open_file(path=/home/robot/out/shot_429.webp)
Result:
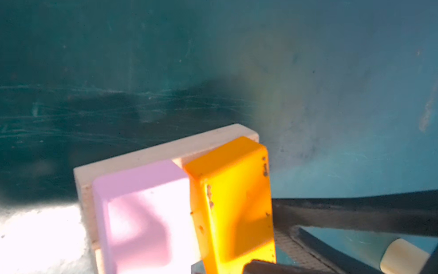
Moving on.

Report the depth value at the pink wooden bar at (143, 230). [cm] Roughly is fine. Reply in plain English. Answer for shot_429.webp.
Roughly 10 cm.

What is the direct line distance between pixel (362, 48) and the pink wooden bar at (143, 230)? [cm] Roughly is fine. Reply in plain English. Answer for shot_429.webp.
About 15 cm.

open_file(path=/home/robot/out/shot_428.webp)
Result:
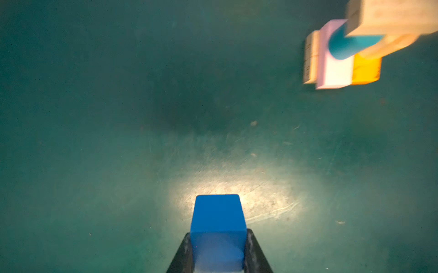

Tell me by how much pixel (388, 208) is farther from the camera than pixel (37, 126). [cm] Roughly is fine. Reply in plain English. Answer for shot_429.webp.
My estimate is 4 cm.

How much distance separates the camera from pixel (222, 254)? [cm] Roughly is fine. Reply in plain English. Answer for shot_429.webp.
Close to 11 cm.

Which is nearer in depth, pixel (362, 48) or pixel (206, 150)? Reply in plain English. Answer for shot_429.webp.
That would be pixel (206, 150).

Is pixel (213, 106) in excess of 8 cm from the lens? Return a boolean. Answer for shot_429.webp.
True

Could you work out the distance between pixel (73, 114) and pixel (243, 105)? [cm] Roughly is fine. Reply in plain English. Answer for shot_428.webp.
Close to 23 cm.

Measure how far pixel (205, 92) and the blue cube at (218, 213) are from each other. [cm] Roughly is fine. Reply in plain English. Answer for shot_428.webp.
Somewhere around 15 cm.

